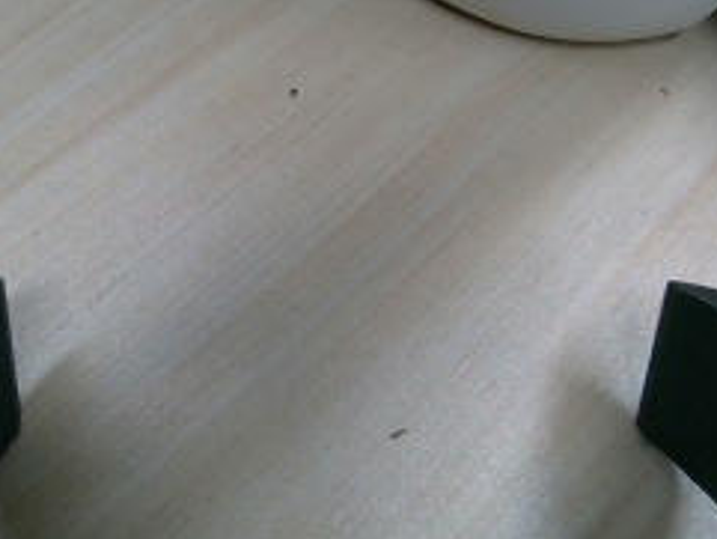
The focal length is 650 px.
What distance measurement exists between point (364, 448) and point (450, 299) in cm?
2.8

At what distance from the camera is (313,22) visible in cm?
13.2

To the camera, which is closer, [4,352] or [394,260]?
[4,352]

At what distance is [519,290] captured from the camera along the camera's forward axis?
0.11 m

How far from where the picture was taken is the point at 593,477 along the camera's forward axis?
99mm

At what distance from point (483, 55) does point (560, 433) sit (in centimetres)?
7.5

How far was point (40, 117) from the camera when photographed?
115 mm

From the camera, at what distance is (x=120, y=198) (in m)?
0.11

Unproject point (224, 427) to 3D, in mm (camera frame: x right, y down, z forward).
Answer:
(-20, 24, 95)

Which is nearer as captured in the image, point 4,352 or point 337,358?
point 4,352

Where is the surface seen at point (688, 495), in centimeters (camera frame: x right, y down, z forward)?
(4.7, 3.2, 10.0)

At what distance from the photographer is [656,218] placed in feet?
0.40

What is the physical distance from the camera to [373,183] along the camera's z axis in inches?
4.61

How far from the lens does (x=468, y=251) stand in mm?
113

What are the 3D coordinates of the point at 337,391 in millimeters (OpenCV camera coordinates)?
(-3, 19, 100)

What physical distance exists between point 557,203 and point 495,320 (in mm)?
26

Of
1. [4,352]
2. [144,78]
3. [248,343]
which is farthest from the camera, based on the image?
[144,78]

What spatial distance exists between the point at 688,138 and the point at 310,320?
0.264ft

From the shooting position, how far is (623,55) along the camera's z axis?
137 millimetres

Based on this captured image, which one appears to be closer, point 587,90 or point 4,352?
point 4,352

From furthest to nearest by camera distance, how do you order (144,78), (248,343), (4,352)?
(144,78) → (248,343) → (4,352)

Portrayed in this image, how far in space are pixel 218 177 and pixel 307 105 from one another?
2.3 centimetres
